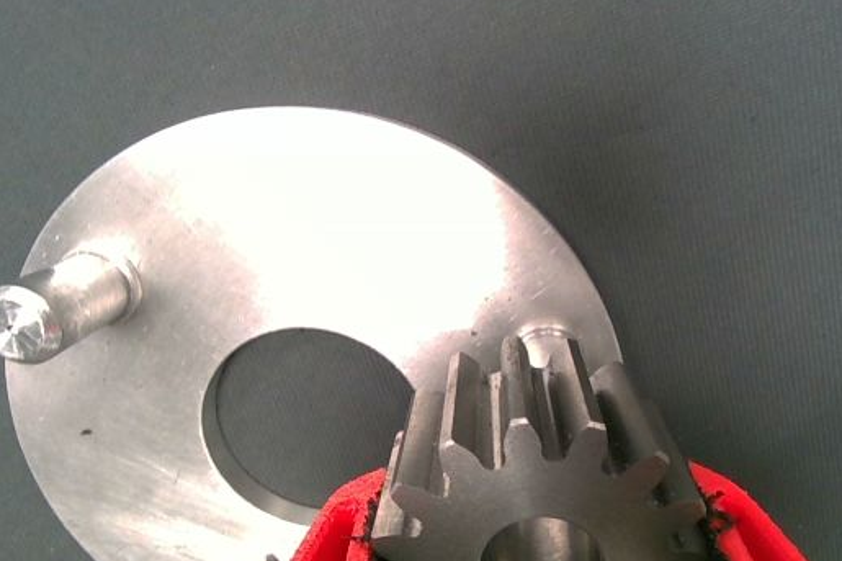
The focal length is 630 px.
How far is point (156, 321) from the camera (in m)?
0.125
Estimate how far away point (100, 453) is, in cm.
13.7
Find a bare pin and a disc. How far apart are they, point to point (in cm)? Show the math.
Bare pin: at (53, 306), depth ~ 10.1 cm
Disc: at (273, 246), depth ~ 11.8 cm
Offset across the image ~ 3.3 cm
Depth offset = 11.8 - 10.1 = 1.7 cm
Distance = sqrt(offset across the image**2 + depth offset**2) = sqrt(3.3**2 + 1.7**2) = 3.7 cm
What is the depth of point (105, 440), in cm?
13.5
